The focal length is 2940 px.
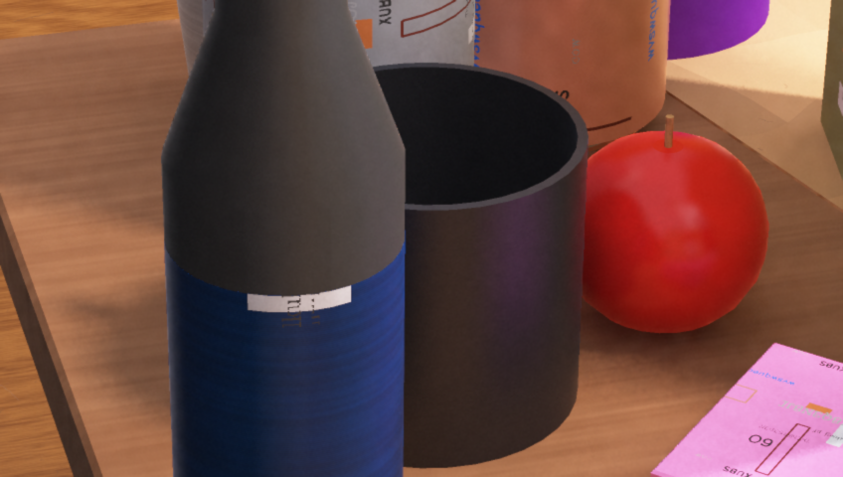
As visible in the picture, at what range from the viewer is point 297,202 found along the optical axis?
2.284 feet

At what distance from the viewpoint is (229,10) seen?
27.23 inches

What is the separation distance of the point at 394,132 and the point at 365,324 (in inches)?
1.88

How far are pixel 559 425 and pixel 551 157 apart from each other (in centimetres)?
8.0

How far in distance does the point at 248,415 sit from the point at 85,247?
0.245m

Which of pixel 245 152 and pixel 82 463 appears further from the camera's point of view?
pixel 82 463

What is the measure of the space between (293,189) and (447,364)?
5.85 inches

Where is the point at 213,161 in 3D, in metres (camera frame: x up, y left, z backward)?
(0.018, 0.050, -0.699)

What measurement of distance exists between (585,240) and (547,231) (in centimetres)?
6.6

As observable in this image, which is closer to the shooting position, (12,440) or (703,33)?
(703,33)

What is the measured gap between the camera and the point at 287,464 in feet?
2.400

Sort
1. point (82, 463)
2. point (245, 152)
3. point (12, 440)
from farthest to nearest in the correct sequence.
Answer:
point (12, 440) → point (82, 463) → point (245, 152)

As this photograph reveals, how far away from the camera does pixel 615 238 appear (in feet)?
2.894

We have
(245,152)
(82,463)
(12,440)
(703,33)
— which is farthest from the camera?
(12,440)

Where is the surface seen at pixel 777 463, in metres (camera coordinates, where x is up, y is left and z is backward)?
(-0.062, -0.097, -0.804)

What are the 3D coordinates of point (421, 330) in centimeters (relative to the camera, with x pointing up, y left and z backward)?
(-2.6, 0.0, -82.5)

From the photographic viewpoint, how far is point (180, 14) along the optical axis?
1036 mm

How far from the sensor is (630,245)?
2.889 feet

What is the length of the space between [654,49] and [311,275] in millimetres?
333

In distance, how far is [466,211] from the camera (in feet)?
2.651

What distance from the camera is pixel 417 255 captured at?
32.03 inches

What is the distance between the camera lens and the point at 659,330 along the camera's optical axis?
2.954 ft

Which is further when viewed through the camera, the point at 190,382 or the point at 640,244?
the point at 640,244
